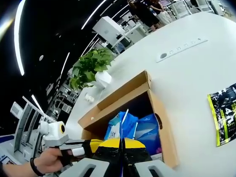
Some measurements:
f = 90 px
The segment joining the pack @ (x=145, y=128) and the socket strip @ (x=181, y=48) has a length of 36.7 centimeters.
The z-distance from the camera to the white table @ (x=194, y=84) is 17.6 centimeters.
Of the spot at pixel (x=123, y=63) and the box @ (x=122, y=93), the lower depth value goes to the box @ (x=122, y=93).
